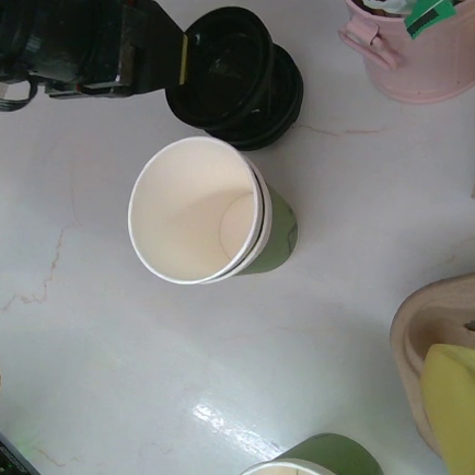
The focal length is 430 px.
Lateral shift needed to align the end effector with the cup located at x=204, y=211? Use millimetres.

left 3

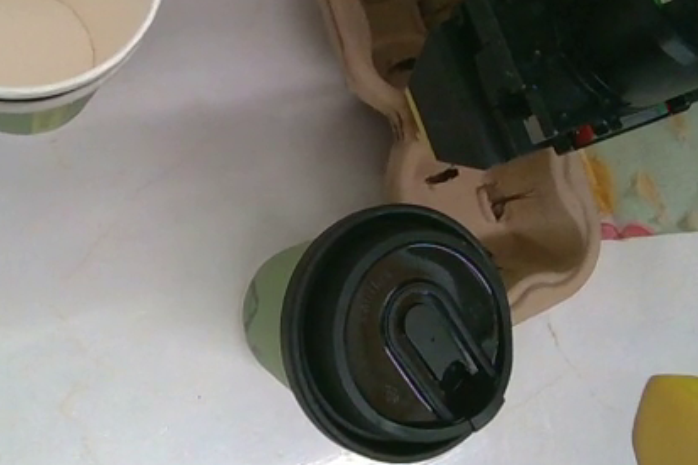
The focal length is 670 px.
Lateral shift needed to align the end effector with the black lid located at x=396, y=313? Use millimetres.

right 33

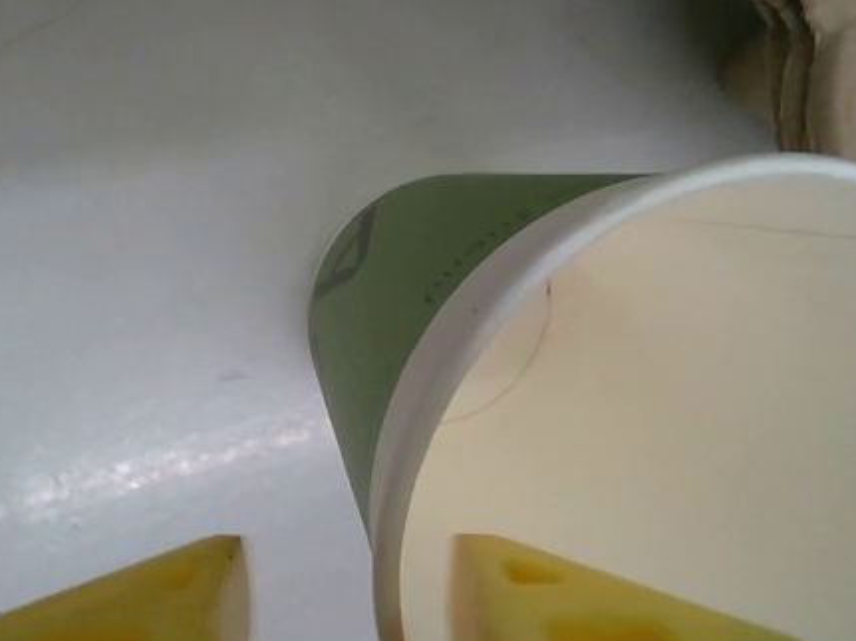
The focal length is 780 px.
Lateral shift needed to align the end effector with the lidless green cup located at x=775, y=356? Use millimetres.

right 71

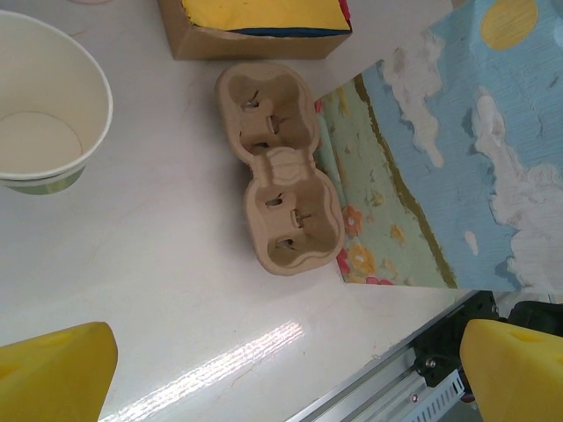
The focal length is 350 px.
Lateral shift needed to align the end effector with the lidless green cup? Use millimetres.

left 160

